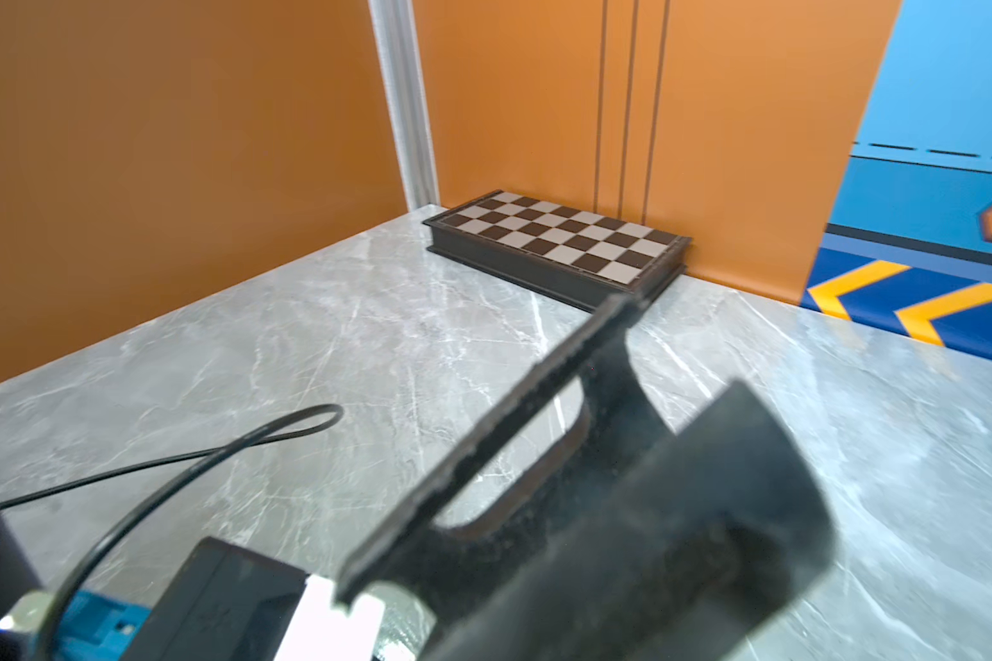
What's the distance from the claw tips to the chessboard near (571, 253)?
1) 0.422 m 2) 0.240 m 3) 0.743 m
1
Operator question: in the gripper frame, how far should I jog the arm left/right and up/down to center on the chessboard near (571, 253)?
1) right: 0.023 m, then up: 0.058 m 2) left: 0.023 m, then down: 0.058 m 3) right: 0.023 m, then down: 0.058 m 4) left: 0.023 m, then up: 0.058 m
3
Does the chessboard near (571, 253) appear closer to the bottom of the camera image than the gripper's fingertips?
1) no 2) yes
1
